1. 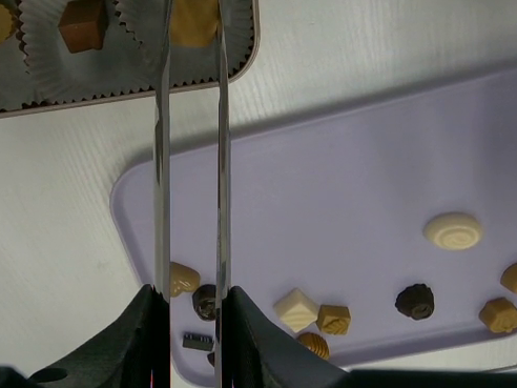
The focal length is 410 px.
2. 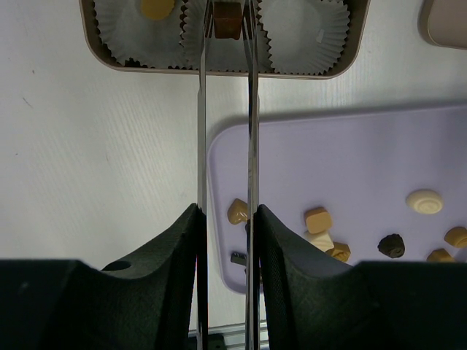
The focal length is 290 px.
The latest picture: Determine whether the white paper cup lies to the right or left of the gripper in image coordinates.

right

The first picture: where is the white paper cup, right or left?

left

